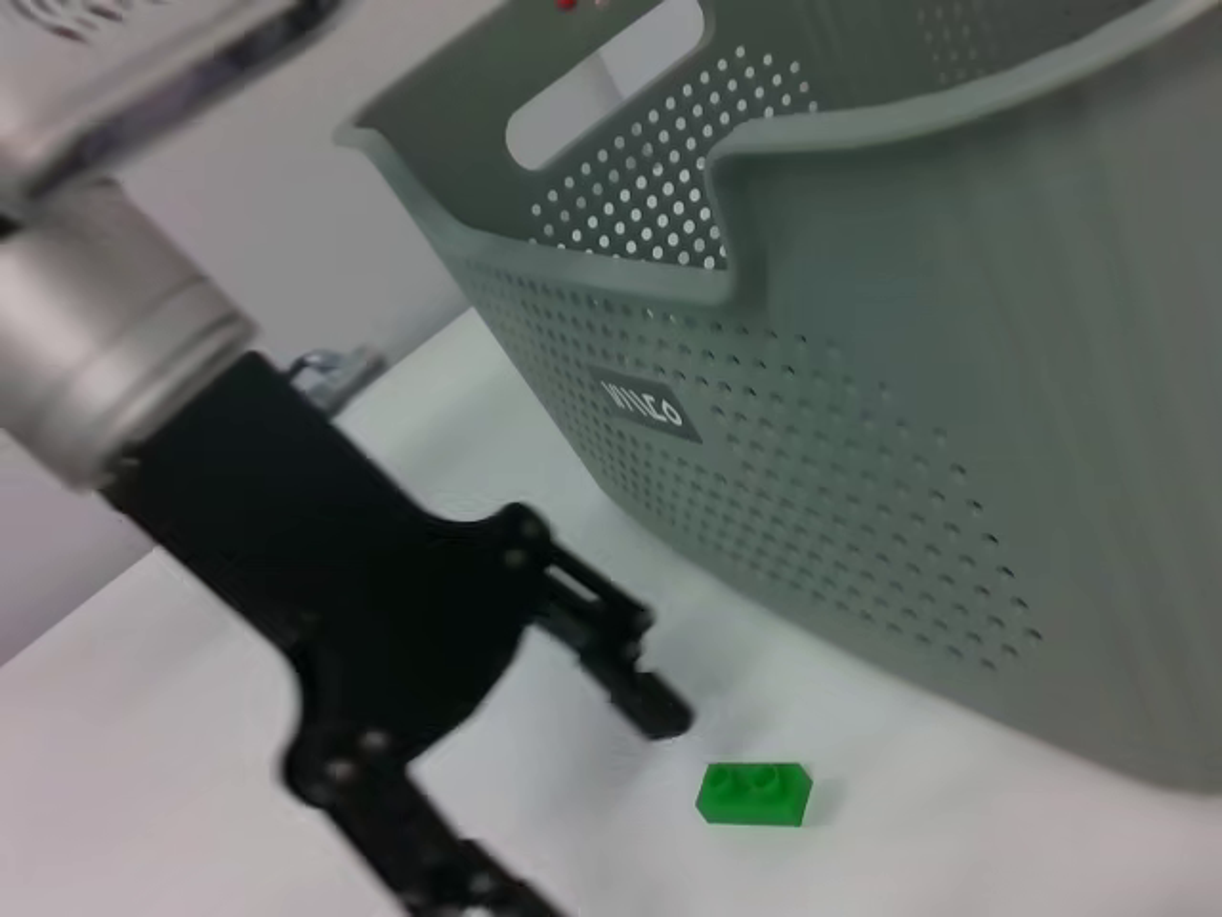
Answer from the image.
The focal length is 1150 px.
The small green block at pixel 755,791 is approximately 0.02 meters in width.
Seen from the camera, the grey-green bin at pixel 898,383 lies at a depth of 0.23 meters.
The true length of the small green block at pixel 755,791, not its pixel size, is 0.03 meters.
